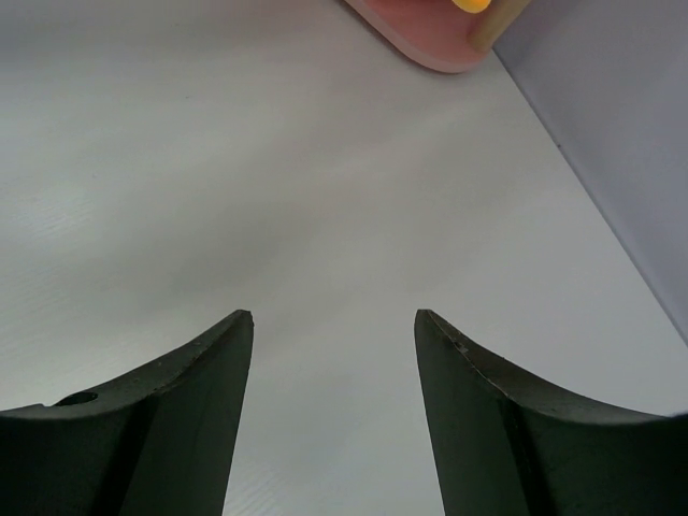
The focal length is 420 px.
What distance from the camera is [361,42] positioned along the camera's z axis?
1.649 ft

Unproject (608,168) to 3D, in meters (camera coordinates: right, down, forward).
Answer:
(0.358, -0.126, 0.563)

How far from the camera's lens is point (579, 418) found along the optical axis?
2.38 inches

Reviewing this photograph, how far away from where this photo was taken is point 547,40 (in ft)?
1.831

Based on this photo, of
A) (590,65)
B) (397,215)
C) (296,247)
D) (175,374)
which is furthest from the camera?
(590,65)

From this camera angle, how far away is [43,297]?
1.020 ft

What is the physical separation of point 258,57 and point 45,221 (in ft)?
0.860

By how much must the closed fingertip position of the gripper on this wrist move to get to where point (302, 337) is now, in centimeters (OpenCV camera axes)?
(-3.2, 4.6, 22.0)

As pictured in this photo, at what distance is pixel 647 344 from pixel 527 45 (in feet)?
1.404

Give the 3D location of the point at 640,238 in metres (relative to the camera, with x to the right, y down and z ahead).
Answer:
(0.401, -0.032, 0.564)

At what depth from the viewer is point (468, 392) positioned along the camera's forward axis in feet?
0.298

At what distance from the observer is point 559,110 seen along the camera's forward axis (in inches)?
22.96

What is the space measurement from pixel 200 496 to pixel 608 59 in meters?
0.626

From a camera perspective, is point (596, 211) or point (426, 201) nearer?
point (426, 201)

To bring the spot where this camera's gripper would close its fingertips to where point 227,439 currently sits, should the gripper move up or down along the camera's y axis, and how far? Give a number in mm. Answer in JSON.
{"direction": "down", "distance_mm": 29}

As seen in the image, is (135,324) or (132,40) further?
(132,40)

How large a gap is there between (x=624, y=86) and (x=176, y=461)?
623 millimetres

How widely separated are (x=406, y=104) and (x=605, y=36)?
0.257m

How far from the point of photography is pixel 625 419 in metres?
0.061

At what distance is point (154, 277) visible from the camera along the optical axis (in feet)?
1.121

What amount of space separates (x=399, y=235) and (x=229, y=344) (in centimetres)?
33.6

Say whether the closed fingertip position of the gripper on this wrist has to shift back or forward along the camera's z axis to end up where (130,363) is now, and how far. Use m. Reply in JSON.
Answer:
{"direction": "forward", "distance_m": 0.168}

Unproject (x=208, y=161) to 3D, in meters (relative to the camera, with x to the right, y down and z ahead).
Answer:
(-0.126, -0.092, 0.389)

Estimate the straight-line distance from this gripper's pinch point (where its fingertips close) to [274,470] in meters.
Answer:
0.236

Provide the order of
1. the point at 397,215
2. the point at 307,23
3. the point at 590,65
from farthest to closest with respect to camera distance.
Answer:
the point at 590,65, the point at 307,23, the point at 397,215

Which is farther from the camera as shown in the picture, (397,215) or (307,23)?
(307,23)

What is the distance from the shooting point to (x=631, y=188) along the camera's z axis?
55.0 cm
